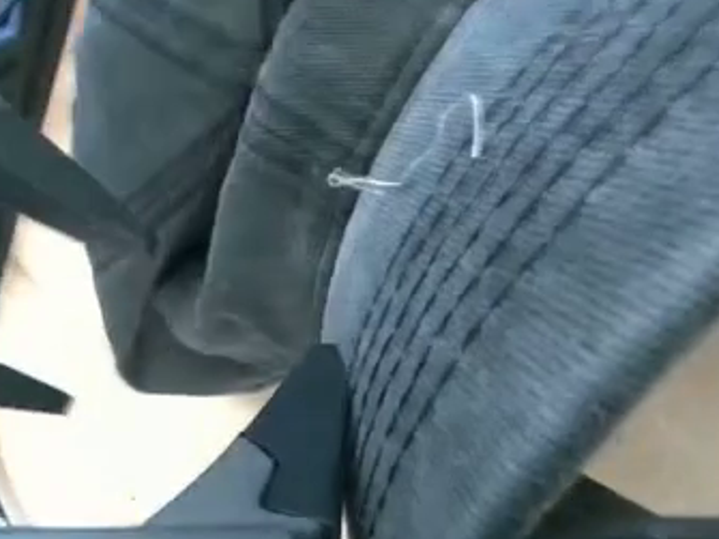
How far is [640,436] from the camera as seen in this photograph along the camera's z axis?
0.143 m

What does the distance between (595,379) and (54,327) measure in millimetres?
309

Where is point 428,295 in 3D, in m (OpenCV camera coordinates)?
(0.008, 0.003, 0.083)

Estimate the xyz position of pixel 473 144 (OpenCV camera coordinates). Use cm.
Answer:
(1.4, -1.5, 8.6)

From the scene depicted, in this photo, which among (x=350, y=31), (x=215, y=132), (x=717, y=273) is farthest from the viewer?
(x=215, y=132)

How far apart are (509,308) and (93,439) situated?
0.260 meters

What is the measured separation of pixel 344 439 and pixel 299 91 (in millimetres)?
72

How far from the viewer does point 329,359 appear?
0.326 feet

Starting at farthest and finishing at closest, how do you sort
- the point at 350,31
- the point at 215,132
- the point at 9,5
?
the point at 9,5 → the point at 215,132 → the point at 350,31

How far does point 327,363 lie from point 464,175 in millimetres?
32

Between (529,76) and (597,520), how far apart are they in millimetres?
49

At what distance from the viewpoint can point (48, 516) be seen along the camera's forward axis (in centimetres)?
31.2

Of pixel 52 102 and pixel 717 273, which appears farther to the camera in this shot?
pixel 52 102

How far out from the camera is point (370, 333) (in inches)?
3.60

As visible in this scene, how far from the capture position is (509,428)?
0.065m

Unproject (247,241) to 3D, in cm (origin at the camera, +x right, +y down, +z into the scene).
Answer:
(-2.3, -0.6, 14.3)

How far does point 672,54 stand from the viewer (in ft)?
0.223

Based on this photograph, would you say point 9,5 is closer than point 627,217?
No

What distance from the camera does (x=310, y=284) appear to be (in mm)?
144

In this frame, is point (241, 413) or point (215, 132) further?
point (241, 413)

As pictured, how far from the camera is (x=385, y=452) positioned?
80 mm

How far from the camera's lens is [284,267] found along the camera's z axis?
0.144 meters
